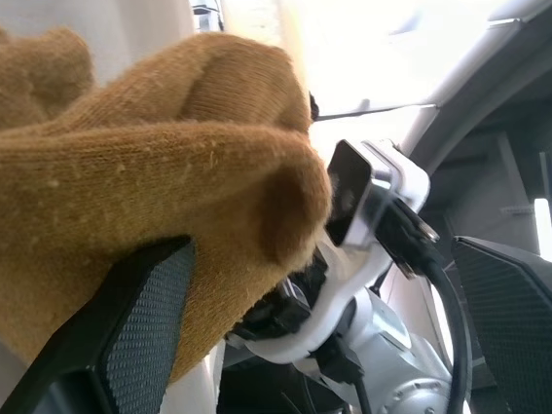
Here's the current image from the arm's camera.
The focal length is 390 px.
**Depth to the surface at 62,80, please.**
Approximately 109 millimetres.

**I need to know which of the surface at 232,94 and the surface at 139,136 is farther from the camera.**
The surface at 232,94 is the more distant one.

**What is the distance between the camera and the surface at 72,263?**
Depth: 78 millimetres.

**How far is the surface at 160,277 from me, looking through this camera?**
78 millimetres from the camera.

